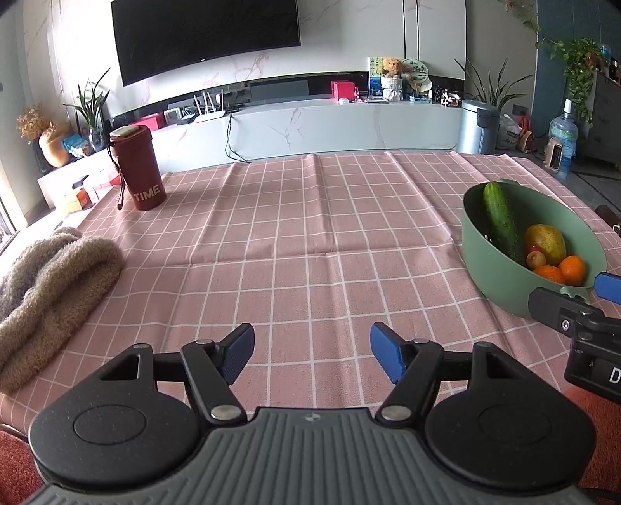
camera distance the surface at column 91, row 145 minus the surface at column 412, row 218 (inches)	44.2
camera distance the surface at column 360, row 13 minus the surface at column 159, row 293 (inches)	39.9
camera distance the surface at column 236, row 143 minus the surface at column 289, row 303 (inches)	52.9
estimated depth of the surface at column 326, row 288 (inches)	12.3
dist the surface at column 91, row 145 to the surface at column 236, row 143 (inches)	45.6
